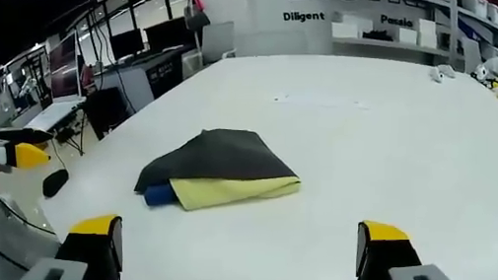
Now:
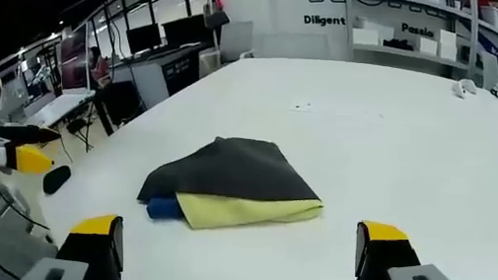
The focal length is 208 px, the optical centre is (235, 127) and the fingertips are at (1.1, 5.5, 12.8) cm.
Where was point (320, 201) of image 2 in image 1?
[297, 178]
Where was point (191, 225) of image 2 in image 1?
[185, 207]
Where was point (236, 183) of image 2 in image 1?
[223, 167]
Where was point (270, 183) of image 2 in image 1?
[252, 165]
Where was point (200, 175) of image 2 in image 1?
[190, 162]
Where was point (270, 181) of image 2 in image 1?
[252, 163]
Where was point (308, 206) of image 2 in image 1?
[286, 182]
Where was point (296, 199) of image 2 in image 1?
[276, 177]
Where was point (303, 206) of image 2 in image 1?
[282, 182]
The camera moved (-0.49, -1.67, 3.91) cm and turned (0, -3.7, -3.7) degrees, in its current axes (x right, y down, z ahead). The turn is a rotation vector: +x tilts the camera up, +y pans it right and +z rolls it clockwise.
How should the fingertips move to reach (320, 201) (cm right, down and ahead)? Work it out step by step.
Same point in image 1: (297, 178)
Lens distortion: too large to triangulate
Depth by eye ≈ 24.9 cm
Right of the camera ≈ 11.2 cm
Down from the camera ≈ 9.8 cm
Offset = (right, down, depth) − fingertips = (11.2, 9.8, 24.9) − (1.1, 5.5, 12.8) = (10.1, 4.3, 12.1) cm
Would closing now pinch that exact spot? no
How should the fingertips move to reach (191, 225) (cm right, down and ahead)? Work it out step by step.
Same point in image 1: (185, 207)
Lens distortion: too large to triangulate
Depth by eye ≈ 25.9 cm
Right of the camera ≈ -6.0 cm
Down from the camera ≈ 13.4 cm
Offset = (right, down, depth) − fingertips = (-6.0, 13.4, 25.9) − (1.1, 5.5, 12.8) = (-7.1, 7.9, 13.1) cm
Would closing now pinch that exact spot? no
